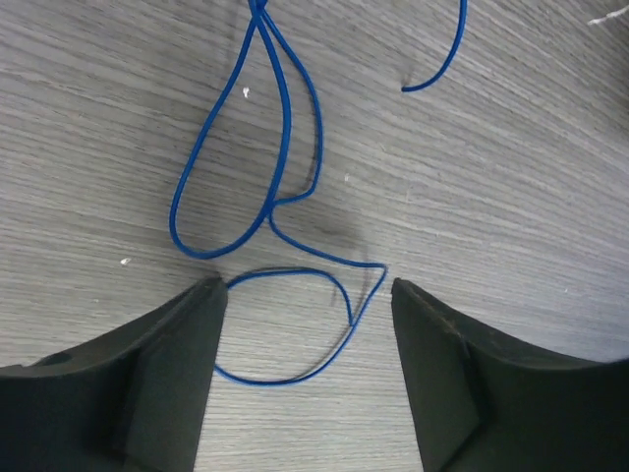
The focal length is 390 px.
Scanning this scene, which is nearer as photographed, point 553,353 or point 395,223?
point 553,353

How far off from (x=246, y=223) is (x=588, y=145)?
17.0cm

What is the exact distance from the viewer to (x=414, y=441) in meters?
0.242

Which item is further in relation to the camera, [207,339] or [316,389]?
[316,389]

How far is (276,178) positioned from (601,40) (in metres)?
0.153

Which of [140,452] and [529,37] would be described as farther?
[529,37]

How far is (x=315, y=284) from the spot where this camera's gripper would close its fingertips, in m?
0.019

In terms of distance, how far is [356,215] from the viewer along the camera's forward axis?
16.0 centimetres

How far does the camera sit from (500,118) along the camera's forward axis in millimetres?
164

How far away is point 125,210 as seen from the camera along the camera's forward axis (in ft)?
0.424

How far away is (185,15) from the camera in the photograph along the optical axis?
0.369 feet

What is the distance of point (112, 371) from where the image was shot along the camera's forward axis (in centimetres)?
6.5

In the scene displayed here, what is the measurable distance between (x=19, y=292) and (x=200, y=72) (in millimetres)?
95

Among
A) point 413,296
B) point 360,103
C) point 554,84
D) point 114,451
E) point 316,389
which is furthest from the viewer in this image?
point 316,389

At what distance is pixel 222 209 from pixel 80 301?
0.060 m

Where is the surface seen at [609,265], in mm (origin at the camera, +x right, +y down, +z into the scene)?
(181, 17, 235)

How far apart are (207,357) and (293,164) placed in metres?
0.073

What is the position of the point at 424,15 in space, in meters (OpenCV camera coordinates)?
(0.038, -0.079, 0.135)

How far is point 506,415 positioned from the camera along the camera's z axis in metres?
0.061

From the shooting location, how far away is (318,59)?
0.426 feet

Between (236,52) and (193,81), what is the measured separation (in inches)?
0.64

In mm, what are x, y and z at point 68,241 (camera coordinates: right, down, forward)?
(-82, 1, 127)

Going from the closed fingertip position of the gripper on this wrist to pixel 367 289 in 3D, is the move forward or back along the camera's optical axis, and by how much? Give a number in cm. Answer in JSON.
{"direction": "forward", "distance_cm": 2.9}

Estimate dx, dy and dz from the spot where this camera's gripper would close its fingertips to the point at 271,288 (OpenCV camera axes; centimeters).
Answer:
(-1.5, 0.3, 1.2)

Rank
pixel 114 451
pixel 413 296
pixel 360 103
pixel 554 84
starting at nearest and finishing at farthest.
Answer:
pixel 114 451, pixel 413 296, pixel 360 103, pixel 554 84

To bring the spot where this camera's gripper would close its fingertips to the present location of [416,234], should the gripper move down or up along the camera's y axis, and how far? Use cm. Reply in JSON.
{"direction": "up", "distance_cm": 2.0}

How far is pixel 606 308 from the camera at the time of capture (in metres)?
0.254
